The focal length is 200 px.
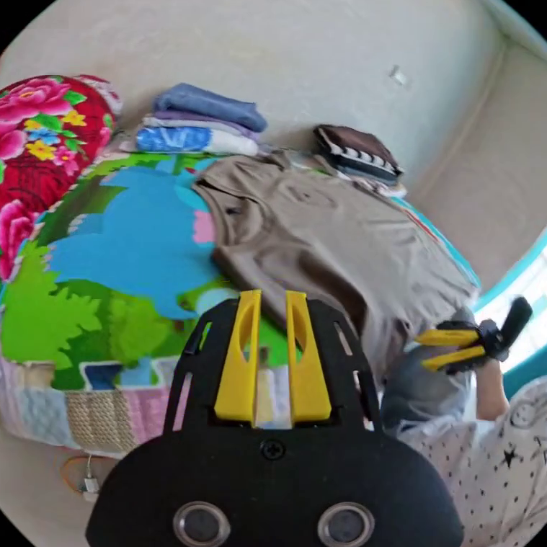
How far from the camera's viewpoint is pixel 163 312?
232mm

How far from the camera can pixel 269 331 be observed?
0.269 metres

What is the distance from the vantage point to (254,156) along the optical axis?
27.96 inches

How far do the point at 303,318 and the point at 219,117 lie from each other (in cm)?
80.5

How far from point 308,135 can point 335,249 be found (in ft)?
3.383

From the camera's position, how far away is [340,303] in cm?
32.7

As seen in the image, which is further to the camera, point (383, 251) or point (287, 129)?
point (287, 129)

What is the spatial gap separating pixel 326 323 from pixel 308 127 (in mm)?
1319

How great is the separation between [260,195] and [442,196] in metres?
2.153

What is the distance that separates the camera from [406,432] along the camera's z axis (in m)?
0.339

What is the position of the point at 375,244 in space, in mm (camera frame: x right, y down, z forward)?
(284, -84, 521)

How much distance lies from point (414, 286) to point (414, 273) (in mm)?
66

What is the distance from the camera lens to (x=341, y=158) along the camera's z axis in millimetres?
841

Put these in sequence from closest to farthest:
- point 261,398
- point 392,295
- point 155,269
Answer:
point 261,398, point 155,269, point 392,295

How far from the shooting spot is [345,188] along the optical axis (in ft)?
2.654

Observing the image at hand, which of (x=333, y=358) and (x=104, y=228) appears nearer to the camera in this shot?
(x=333, y=358)

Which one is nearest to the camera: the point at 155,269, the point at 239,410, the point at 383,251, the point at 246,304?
the point at 239,410

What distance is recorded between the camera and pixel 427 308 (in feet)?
1.328

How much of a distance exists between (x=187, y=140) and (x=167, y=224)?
1.442 ft

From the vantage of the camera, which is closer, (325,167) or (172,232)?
(172,232)

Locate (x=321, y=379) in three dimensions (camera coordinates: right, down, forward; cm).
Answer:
(1.8, 3.9, 6.7)

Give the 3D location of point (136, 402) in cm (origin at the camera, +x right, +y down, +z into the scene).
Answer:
(-15.8, 14.2, 17.0)

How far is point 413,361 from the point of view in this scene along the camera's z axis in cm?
55.4
